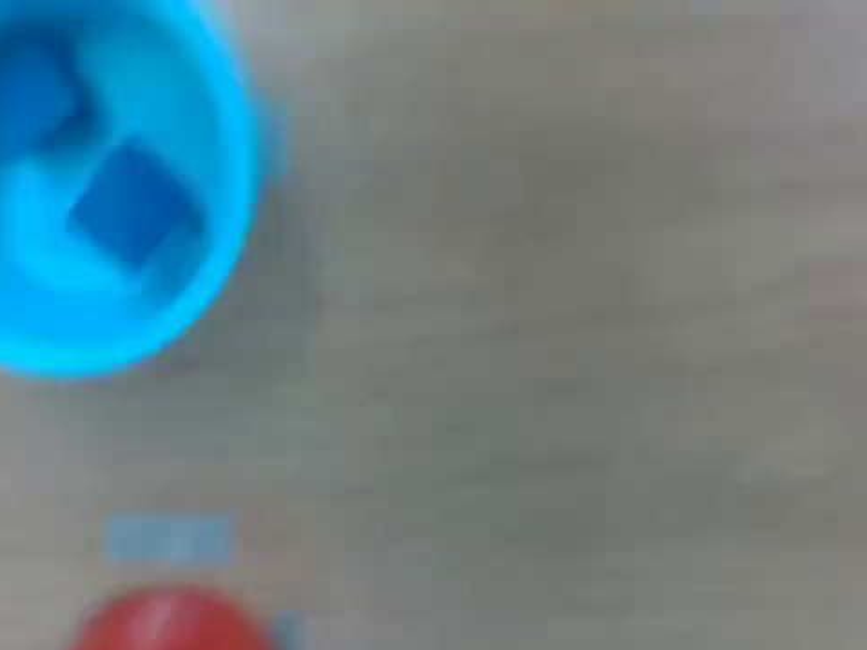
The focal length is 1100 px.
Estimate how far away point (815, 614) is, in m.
0.38
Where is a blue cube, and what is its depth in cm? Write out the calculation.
Location: (135, 204)
Opposite edges: (94, 175), (169, 236)
Size in pixels = sqrt((169 - 94)^2 + (236 - 175)^2) = 97 px
Actual size: about 2.7 cm
Distance from the camera = focal length * actual size / size in pixels = 1100 * 2.7 / 97 = 30.6 cm
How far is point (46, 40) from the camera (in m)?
0.31
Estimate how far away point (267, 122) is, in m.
0.34
